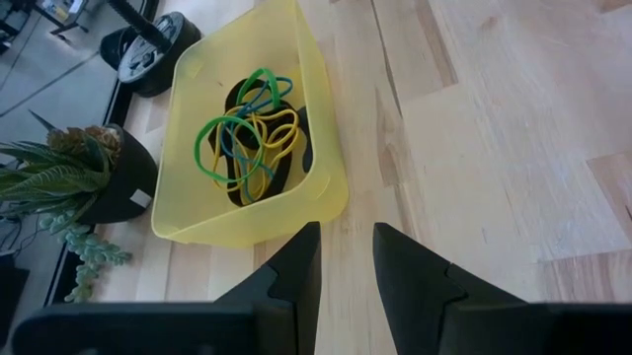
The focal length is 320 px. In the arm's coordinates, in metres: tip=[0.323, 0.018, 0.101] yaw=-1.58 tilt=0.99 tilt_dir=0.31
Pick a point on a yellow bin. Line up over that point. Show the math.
Yellow bin: pixel (267, 39)
Going straight down, the gripper lands at: (412, 295)
Offset right in the image ≈ -0.083 m
Offset up in the image ≈ 0.222 m
Image right, in the arm's axes = (cos(yaw), sin(yaw)) = (cos(-1.58), sin(-1.58)) = (-0.009, -1.000)
Image up, in the arm's axes = (-sin(yaw), cos(yaw)) = (1.000, -0.009)
Move = offset right × image right + offset up × image up = -0.083 × (-0.009, -1.000) + 0.222 × (1.000, -0.009) = (0.223, 0.081) m
Goal = tip + move = (0.323, 0.018) + (0.223, 0.081) = (0.546, 0.099) m
Distance to move = √(0.223² + 0.081²) = 0.237 m
Lined up already (within 0.02 m)? 0.237 ≥ 0.02, so no
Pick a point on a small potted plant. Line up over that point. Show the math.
Small potted plant: pixel (84, 177)
Going straight down, the gripper lands at: (412, 295)
Offset right in the image ≈ -0.233 m
Offset up in the image ≈ 0.101 m
Image right, in the arm's axes = (cos(yaw), sin(yaw)) = (cos(-1.58), sin(-1.58)) = (-0.009, -1.000)
Image up, in the arm's axes = (-sin(yaw), cos(yaw)) = (1.000, -0.009)
Move = offset right × image right + offset up × image up = -0.233 × (-0.009, -1.000) + 0.101 × (1.000, -0.009) = (0.103, 0.232) m
Goal = tip + move = (0.323, 0.018) + (0.103, 0.232) = (0.426, 0.250) m
Distance to move = √(0.103² + 0.232²) = 0.254 m
Lined up already (within 0.02 m)? 0.254 ≥ 0.02, so no
